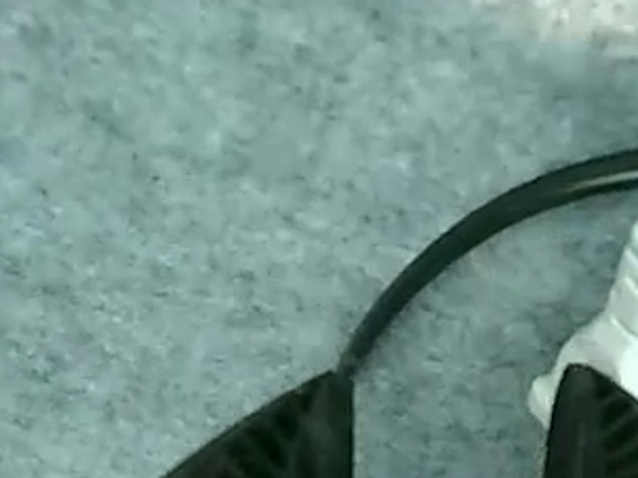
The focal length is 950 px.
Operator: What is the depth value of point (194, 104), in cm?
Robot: I'd estimate 14.0 centimeters.
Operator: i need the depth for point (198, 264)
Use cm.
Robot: The depth is 15.6 centimeters.
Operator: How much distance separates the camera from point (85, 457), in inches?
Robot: 7.5 inches from the camera.
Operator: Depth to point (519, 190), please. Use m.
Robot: About 0.127 meters.
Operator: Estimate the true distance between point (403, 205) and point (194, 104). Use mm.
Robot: About 33 millimeters, straight-line.
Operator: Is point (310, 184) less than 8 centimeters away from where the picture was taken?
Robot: no
